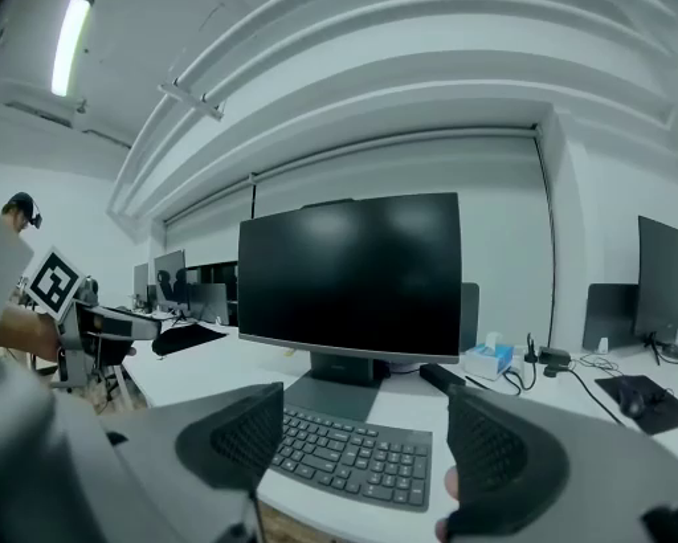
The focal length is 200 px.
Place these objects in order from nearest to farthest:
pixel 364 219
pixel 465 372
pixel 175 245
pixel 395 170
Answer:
pixel 364 219
pixel 465 372
pixel 395 170
pixel 175 245

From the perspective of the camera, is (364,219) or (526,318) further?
(526,318)

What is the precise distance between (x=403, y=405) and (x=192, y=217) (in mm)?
2441

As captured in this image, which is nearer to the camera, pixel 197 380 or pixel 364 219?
pixel 364 219

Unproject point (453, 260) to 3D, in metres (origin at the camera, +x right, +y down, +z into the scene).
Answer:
(0.206, -0.023, 0.328)

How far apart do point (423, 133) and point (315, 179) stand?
2.180ft

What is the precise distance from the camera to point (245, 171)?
1.361 m

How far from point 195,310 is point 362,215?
138.4 centimetres

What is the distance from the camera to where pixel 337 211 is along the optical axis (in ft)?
1.400

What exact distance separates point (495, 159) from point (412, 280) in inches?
36.83

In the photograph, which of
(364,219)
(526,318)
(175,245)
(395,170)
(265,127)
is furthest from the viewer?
(175,245)

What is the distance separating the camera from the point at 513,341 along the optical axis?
2.301ft

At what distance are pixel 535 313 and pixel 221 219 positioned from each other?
7.335ft

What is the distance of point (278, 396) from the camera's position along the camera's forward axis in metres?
0.081

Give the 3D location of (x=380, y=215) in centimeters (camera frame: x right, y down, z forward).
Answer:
(8.2, -11.3, 38.8)

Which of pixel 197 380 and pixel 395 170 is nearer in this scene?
pixel 197 380

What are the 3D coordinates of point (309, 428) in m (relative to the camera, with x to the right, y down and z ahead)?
(-0.057, 0.268, 0.288)

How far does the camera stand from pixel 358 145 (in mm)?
1038

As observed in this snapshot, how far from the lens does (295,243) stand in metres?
0.462

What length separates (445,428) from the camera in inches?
10.69

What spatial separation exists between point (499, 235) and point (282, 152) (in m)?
1.303

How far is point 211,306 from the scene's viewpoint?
3.772 feet

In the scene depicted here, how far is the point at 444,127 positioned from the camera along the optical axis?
0.842 metres
